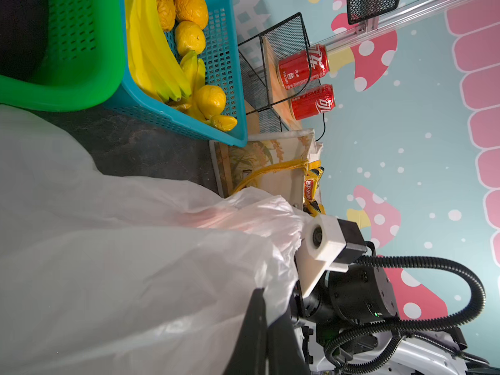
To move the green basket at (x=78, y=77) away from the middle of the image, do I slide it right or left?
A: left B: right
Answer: A: left
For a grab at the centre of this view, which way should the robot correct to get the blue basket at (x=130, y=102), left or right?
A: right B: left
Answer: B: left
